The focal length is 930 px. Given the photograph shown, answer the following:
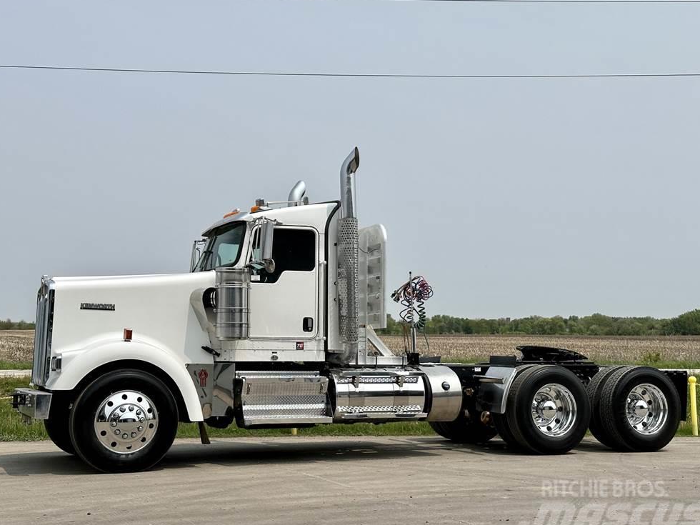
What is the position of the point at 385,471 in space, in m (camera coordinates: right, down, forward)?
(0.42, 2.47, 10.95)

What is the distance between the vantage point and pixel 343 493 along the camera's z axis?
923cm

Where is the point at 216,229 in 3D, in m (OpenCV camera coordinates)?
(-1.86, -0.46, 12.87)

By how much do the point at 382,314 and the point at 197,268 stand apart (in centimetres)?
272

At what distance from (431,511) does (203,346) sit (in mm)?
4502

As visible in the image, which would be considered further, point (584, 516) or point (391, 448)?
point (391, 448)

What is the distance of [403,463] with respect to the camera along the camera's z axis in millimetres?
11888

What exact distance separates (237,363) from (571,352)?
539cm

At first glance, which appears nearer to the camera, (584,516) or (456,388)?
(584,516)

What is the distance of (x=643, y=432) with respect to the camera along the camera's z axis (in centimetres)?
1342

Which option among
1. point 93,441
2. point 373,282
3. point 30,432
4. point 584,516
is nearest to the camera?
point 584,516

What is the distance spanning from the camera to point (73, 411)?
10569 millimetres

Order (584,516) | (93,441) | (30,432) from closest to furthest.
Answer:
(584,516) → (93,441) → (30,432)

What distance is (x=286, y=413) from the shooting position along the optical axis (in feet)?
38.5

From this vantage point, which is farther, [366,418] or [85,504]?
[366,418]

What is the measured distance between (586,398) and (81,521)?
750 centimetres

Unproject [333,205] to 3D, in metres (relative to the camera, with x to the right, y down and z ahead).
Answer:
(-0.22, -0.77, 12.56)

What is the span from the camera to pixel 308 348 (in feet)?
40.1

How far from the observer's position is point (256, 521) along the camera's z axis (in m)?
7.78

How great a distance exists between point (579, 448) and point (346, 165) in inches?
217

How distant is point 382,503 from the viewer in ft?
28.3

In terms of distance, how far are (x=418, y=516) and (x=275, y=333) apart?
4537 millimetres

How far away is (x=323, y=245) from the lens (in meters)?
12.4
